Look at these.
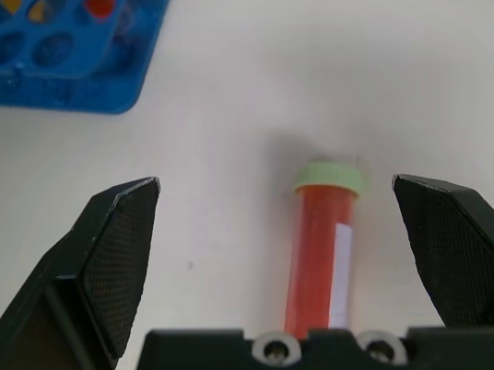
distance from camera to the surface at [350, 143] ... 21.0 centimeters
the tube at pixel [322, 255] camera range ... 17.3 centimeters
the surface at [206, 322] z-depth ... 19.1 centimeters
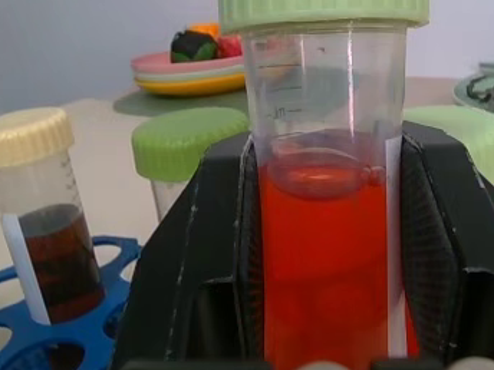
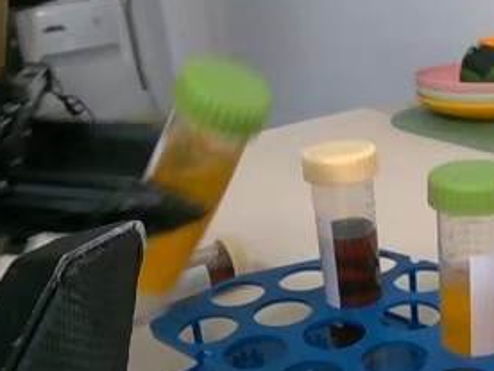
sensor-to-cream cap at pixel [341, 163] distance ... 32.2 centimeters
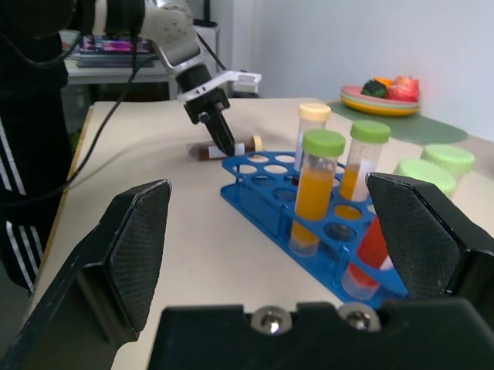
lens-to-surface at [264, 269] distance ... 27.9 centimeters
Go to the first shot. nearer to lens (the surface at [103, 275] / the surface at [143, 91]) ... The surface at [103, 275]
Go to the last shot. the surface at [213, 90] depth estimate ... 42.7 centimeters
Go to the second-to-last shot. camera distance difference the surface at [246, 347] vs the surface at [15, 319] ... 25.2 centimeters
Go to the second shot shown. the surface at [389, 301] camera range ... 9.5 centimeters
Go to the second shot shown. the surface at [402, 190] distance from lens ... 8.9 centimeters
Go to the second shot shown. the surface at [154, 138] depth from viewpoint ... 17.3 centimeters
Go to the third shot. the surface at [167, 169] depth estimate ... 28.3 centimeters
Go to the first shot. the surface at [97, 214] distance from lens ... 7.3 centimeters
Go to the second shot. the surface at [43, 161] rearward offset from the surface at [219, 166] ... 12.1 centimeters
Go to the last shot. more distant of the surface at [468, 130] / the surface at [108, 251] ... The surface at [468, 130]
